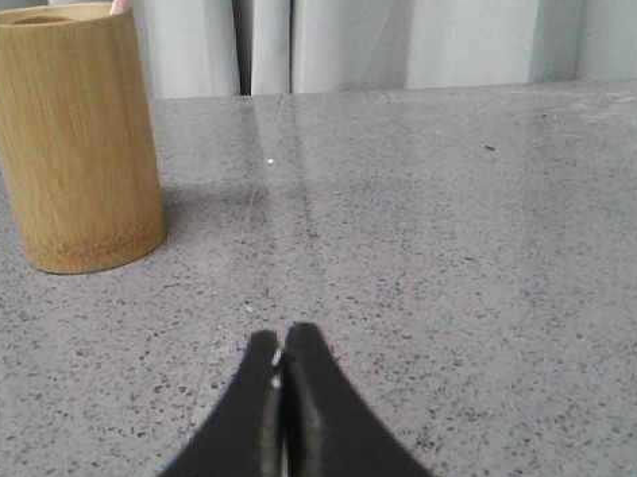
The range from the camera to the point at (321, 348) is 10.5 centimeters.
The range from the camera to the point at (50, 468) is 22.6 centimeters.
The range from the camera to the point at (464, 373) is 26.4 centimeters.
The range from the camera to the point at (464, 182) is 43.8 centimeters.
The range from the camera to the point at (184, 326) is 29.8 centimeters.
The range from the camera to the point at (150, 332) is 29.5 centimeters.
